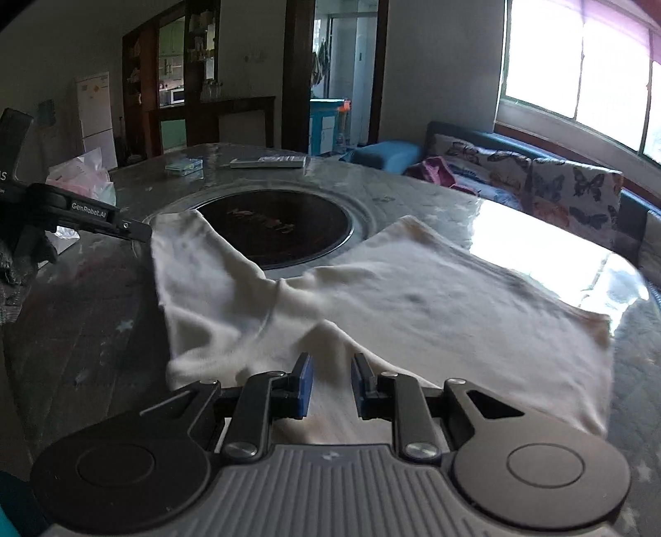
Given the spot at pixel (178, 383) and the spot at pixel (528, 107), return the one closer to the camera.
the spot at pixel (178, 383)

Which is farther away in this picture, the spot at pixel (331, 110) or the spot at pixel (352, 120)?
the spot at pixel (352, 120)

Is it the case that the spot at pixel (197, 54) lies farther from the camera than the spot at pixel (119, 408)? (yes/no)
yes

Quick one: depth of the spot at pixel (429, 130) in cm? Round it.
167 centimetres

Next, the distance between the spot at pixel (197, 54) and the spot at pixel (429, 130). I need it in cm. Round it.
266 centimetres

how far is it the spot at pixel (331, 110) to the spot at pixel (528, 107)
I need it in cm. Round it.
210 centimetres

